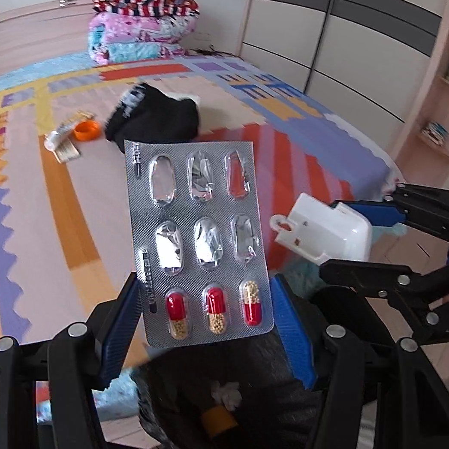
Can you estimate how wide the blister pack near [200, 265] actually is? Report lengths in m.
0.058 meters.

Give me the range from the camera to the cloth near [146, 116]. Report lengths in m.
0.228 meters.

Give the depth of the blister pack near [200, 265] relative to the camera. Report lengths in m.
0.112 meters.

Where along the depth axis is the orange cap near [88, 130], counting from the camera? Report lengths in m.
0.275 meters.

